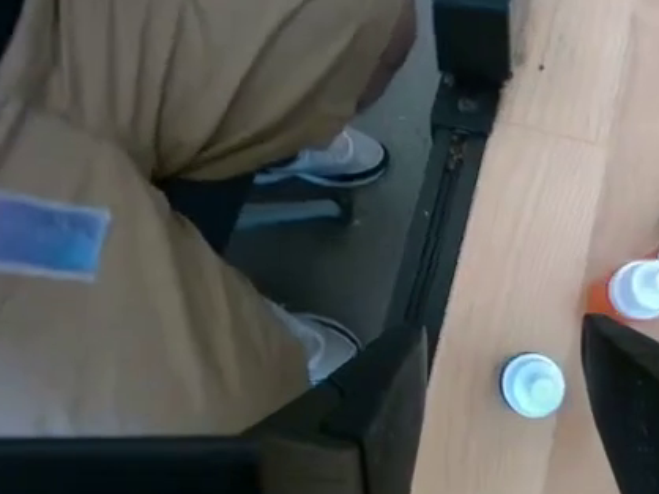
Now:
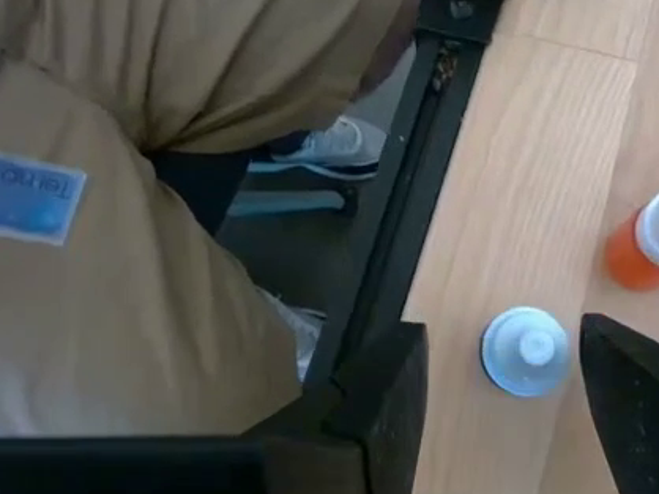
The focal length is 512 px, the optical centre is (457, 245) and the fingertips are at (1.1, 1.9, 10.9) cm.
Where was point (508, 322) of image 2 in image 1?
[517, 358]
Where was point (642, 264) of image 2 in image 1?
[614, 312]
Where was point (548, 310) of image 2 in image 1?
[547, 354]
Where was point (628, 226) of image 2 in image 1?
[602, 285]
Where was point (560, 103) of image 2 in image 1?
[549, 180]
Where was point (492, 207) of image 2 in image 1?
[500, 265]
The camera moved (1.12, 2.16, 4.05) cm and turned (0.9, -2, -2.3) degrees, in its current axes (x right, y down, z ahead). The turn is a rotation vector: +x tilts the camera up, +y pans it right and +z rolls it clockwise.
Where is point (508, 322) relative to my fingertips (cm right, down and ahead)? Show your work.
Same point in image 1: (517, 358)
Lens distortion: small
Corrected for the turn = (517, 358) rotated by (-0.9, 2, 2.3) degrees = (531, 370)
Parallax in y = 370 - 322 = 48 px
Pixels from centre = 370 - 245 = 125 px
Depth = (focal length * move down - pixels from centre * move ahead) / parallax = (512 * 2.16 - 125 * 4.05) / 48 = (1105.92 - 506.25) / 48 = 599.67 / 48 = 12.5 cm
Right of the camera = (x - centre x) * depth / focal length = (508 - 457) * 12.5 / 512 = 1.2 cm
Down from the camera = (y - centre y) * depth / focal length = (322 - 245) * 12.5 / 512 = 1.9 cm
From the fingertips = (right, down, depth) - fingertips = (1.2, 1.9, 12.5) - (1.1, 1.9, 10.9) = (0.1, 0.0, 1.6) cm
Between the fingers? no
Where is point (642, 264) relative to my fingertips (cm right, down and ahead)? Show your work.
Same point in image 1: (614, 312)
Lens distortion: small
Corrected for the turn = (614, 312) rotated by (-0.9, 2, 2.3) degrees = (631, 328)
Parallax in y = 328 - 264 = 64 px
Pixels from centre = 328 - 245 = 83 px
Depth = (focal length * move down - pixels from centre * move ahead) / parallax = (512 * 2.16 - 83 * 4.05) / 64 = (1105.92 - 336.15) / 64 = 769.77 / 64 = 12.0 cm
Right of the camera = (x - centre x) * depth / focal length = (642 - 457) * 12.0 / 512 = 4.3 cm
Down from the camera = (y - centre y) * depth / focal length = (264 - 245) * 12.0 / 512 = 0.4 cm
From the fingertips = (right, down, depth) - fingertips = (4.3, 0.4, 12.0) - (1.1, 1.9, 10.9) = (3.2, -1.5, 1.1) cm
Between the fingers? no
